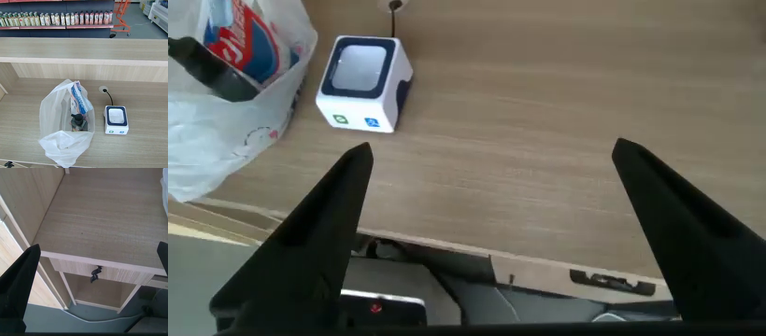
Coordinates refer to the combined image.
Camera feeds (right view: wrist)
### Give me the range from the camera to the surface at (734, 208).
a. 1.921 m b. 0.307 m c. 0.566 m d. 1.043 m
b. 0.307 m

### What distance is the surface at (651, 274) from the camera at?
a. 0.287 m b. 0.589 m c. 1.209 m d. 0.140 m
a. 0.287 m

### Kindly provide the distance between the surface at (651, 274) and the surface at (734, 208).
a. 0.203 m b. 0.115 m
b. 0.115 m

